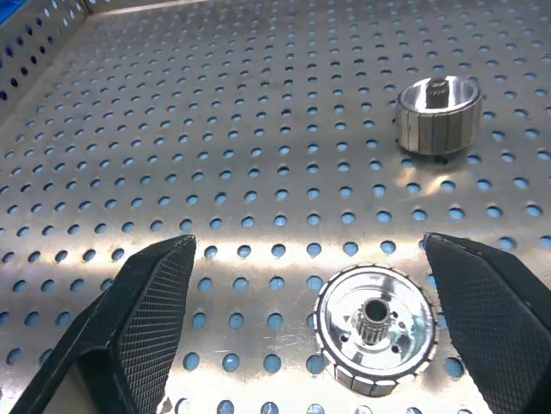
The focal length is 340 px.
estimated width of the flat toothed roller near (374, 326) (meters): 0.04
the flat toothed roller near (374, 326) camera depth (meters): 0.10
